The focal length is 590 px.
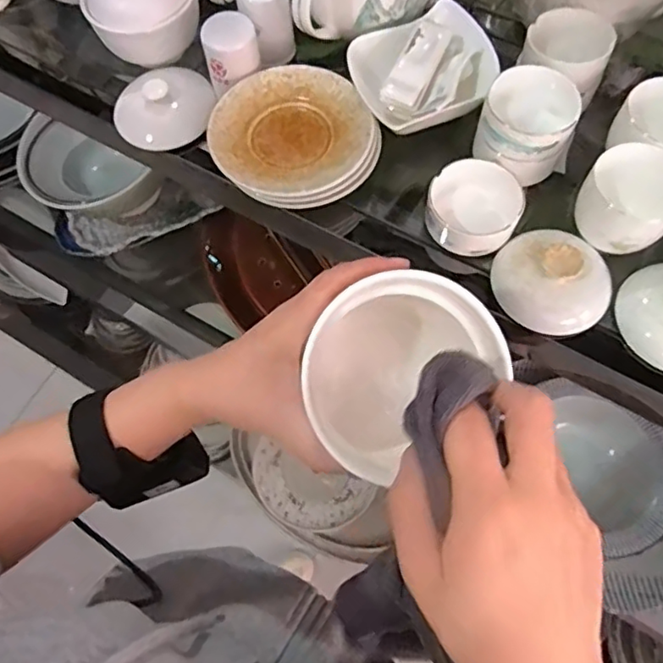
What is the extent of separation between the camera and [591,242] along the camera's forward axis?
471 mm

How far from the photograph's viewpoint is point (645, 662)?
0.974 metres

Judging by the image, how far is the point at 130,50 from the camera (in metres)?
0.552

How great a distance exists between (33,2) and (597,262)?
0.652 m

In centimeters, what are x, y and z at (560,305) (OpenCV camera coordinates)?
(18.1, -2.1, 47.0)

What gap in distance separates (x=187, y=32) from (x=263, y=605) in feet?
1.689

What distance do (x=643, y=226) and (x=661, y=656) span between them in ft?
2.684

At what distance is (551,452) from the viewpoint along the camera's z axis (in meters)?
0.241

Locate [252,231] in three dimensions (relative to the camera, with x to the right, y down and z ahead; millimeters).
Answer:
(-114, -144, 845)

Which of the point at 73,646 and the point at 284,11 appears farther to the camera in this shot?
the point at 284,11

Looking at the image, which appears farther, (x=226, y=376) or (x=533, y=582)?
(x=226, y=376)

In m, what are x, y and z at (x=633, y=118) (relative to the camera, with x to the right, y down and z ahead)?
(0.250, -0.176, 0.491)

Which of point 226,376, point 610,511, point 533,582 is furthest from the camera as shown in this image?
point 610,511

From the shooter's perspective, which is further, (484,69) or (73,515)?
(484,69)

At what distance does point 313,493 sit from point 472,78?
0.806 m

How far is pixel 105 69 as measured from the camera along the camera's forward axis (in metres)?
0.684

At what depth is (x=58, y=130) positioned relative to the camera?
0.853 metres

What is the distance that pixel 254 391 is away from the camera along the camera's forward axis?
33.6 centimetres

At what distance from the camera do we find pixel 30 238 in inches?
40.56

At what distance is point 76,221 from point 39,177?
8.2 centimetres

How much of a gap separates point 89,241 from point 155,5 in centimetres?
42.6

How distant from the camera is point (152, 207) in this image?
916 millimetres

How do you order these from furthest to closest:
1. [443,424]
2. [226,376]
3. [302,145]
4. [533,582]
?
[302,145] > [226,376] > [443,424] > [533,582]
